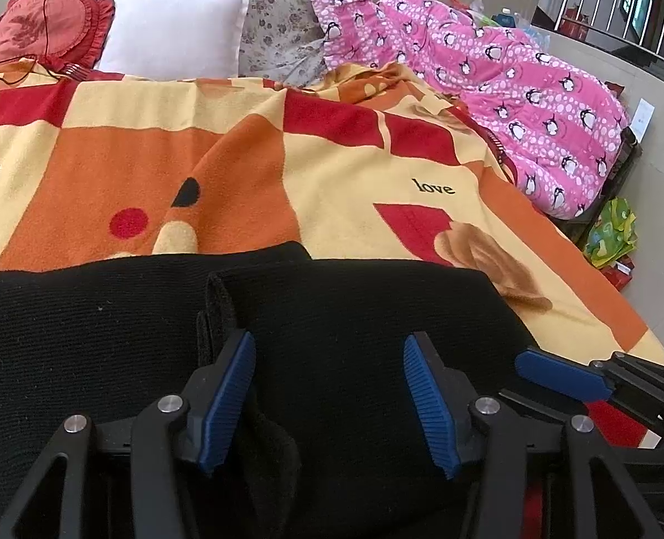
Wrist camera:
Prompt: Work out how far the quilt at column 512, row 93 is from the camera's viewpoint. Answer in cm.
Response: 77.7 centimeters

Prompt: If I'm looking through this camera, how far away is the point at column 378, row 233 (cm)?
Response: 26.1 centimeters

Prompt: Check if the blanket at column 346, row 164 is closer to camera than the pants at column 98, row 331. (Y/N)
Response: N

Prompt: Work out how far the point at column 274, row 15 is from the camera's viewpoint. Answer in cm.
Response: 78.3 centimeters

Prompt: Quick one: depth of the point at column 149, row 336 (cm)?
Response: 11.5 centimeters

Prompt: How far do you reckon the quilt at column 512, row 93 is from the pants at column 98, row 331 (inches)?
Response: 41.0 inches

